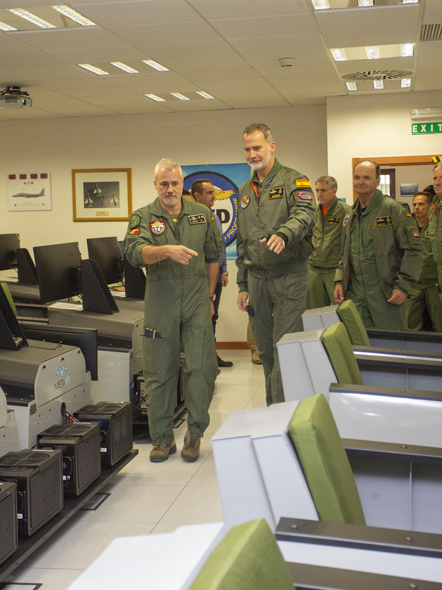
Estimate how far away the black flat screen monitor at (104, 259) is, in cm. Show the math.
Endpoints: (109, 236), (109, 285)
Real size ~ 38.6 cm
Size in the image = 285 - 236 = 49 px
Focal length ~ 660 px
Distance from the camera = focal length * real size / size in the image = 660 * 38.6 / 49 = 519.9 cm
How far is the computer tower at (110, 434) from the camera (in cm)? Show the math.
Endpoints: (104, 401), (105, 466)
Real size ~ 32.5 cm
Size in the image = sqrt((105 - 104)**2 + (466 - 401)**2) = 65 px
Distance from the camera = focal length * real size / size in the image = 660 * 32.5 / 65 = 330.0 cm
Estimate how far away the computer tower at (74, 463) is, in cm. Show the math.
Endpoints: (68, 423), (68, 495)
Real size ~ 32.3 cm
Size in the image = 495 - 423 = 72 px
Distance from the camera = focal length * real size / size in the image = 660 * 32.3 / 72 = 296.1 cm
